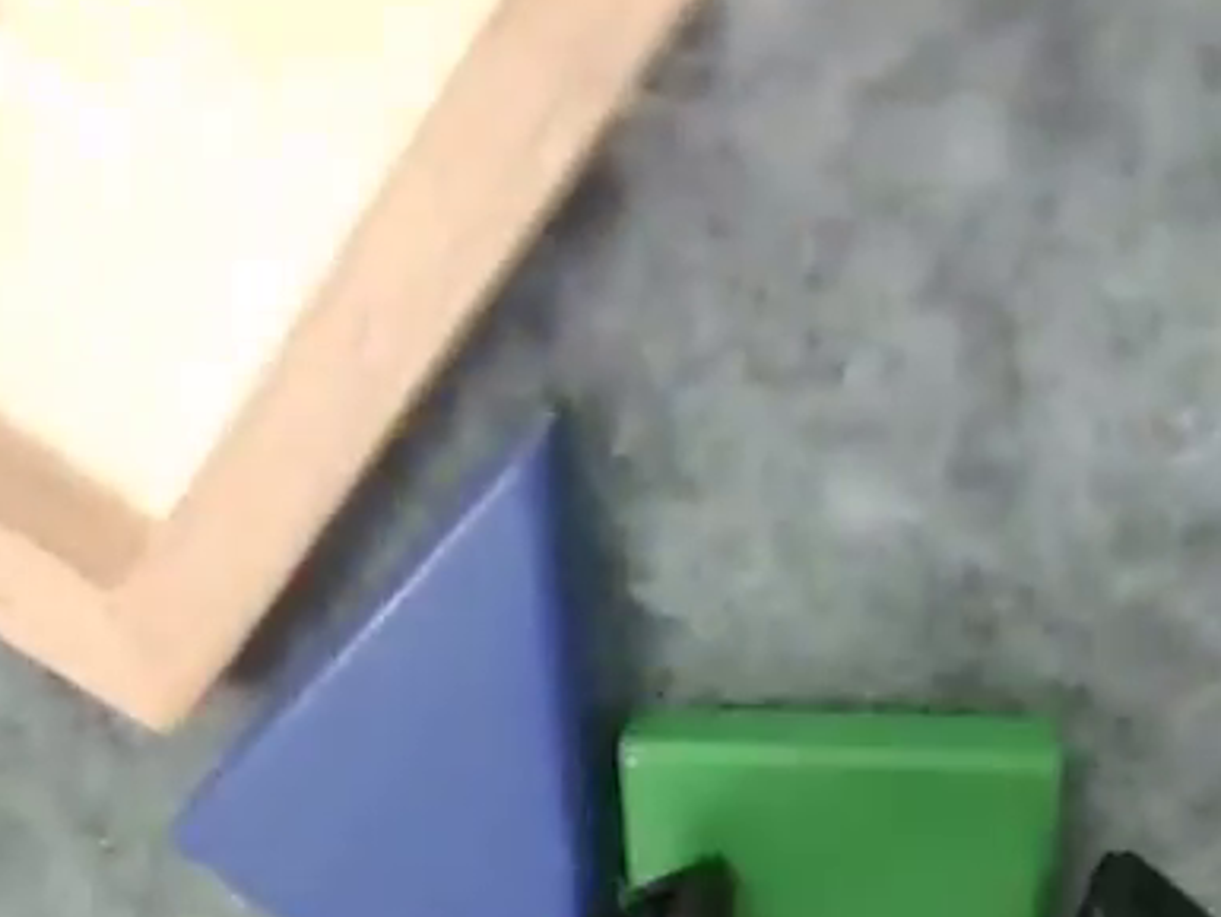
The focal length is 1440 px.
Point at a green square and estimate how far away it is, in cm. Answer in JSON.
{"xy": [886, 839], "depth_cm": 11.2}
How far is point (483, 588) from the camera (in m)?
0.104
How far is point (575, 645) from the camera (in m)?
0.109
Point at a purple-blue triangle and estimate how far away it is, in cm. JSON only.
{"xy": [404, 810], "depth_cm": 11.3}
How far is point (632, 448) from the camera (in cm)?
10.7
